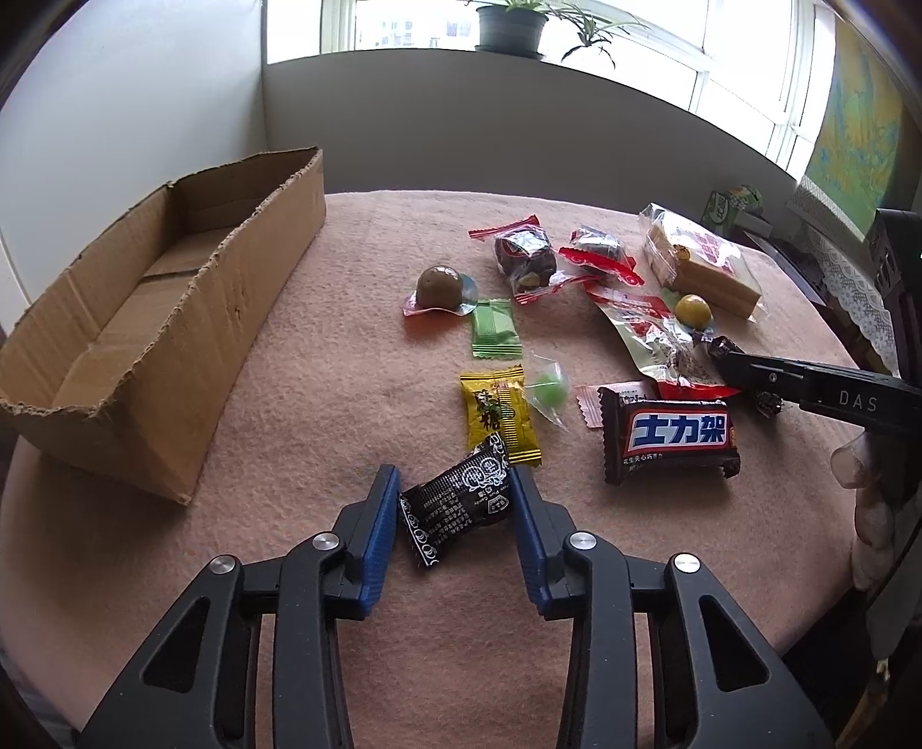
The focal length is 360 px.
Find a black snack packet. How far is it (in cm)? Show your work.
Pixel: (468, 495)
Opposite edges: (409, 534), (509, 468)
Size in the image = √((509 - 409)² + (534 - 468)²) = 120 px
Physical size ≈ 3.8 cm
Distance from the camera = focal length · physical size / size in the image = 360 · 3.8 / 120 = 11.4 cm
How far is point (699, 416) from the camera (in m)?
0.125
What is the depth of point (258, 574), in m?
0.066
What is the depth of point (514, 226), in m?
0.222
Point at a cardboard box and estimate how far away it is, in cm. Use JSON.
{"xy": [151, 367], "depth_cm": 7.6}
